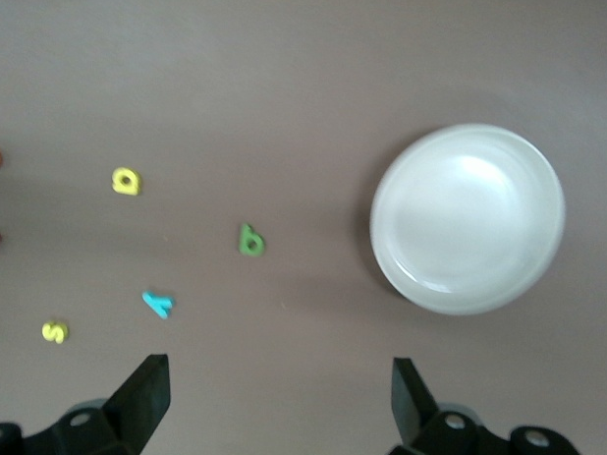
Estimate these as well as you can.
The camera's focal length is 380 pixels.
Looking through the camera, the spot at x=563, y=28 is about 362 mm away.
The distance from the camera to the spot at x=407, y=273 is 417 mm.
The estimated depth of the spot at x=453, y=242 from the camera is 412 mm.
The spot at x=422, y=152 appears at a camera distance of 377 mm.
distance from the spot at x=407, y=273 to the spot at x=422, y=152 is roughly 131 mm
Measured from the camera, the spot at x=517, y=74 is 373 mm away.
The z-distance from the camera to the spot at x=321, y=125 is 387 mm.
The camera depth at the spot at x=582, y=193 is 401 mm.
